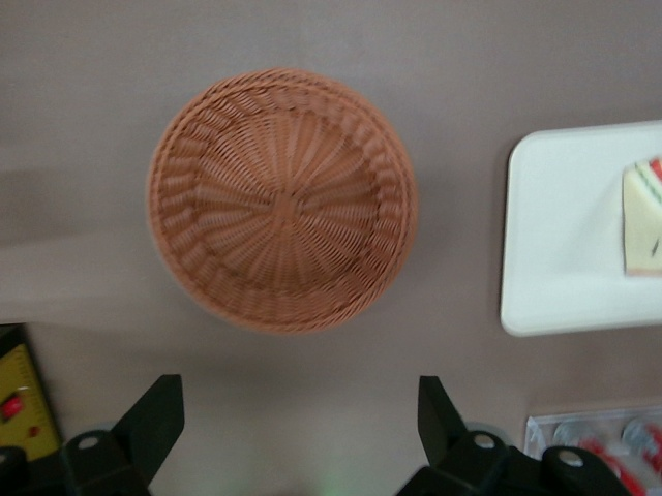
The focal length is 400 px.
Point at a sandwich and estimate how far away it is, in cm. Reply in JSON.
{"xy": [643, 217], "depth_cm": 50.4}
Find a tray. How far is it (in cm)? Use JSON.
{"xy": [558, 258], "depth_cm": 51.9}
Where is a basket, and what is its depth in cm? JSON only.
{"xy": [282, 199], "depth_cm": 47.4}
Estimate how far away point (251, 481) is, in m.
0.63
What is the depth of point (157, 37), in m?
0.43
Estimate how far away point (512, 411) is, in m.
0.60
